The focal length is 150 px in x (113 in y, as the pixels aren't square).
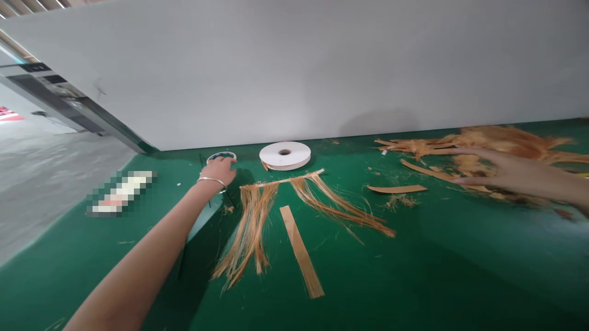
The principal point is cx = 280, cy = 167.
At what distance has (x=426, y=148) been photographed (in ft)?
1.32

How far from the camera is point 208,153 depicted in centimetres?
51.4

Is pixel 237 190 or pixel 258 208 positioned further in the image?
pixel 237 190

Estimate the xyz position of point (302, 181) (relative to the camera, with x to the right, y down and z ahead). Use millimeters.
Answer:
(54, 46, 366)

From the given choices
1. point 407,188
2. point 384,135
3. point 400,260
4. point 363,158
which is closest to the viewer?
point 400,260

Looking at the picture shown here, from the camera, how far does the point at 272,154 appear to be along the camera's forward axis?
432 millimetres

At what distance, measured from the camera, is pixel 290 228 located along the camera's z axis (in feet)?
0.91

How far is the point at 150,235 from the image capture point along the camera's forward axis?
219 millimetres

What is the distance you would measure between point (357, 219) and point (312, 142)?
33.9cm

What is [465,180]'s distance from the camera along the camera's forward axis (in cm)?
25.9

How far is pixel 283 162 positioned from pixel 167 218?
286mm

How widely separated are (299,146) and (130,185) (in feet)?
1.58

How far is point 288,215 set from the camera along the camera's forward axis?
299 mm

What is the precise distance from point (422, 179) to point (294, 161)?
30.0cm

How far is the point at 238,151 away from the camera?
503 mm

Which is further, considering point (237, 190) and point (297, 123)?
point (297, 123)

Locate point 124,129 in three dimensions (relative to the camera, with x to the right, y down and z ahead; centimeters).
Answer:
(-49.7, -16.1, 47.5)

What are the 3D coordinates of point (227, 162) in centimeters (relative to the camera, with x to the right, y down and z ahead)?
(-12.4, -1.7, 34.9)

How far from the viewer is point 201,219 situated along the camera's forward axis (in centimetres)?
31.3

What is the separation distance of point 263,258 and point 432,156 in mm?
510

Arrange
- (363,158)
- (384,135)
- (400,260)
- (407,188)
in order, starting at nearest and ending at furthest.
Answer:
(400,260), (407,188), (363,158), (384,135)

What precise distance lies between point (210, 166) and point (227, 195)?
0.323 feet

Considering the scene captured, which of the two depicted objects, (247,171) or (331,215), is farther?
(247,171)
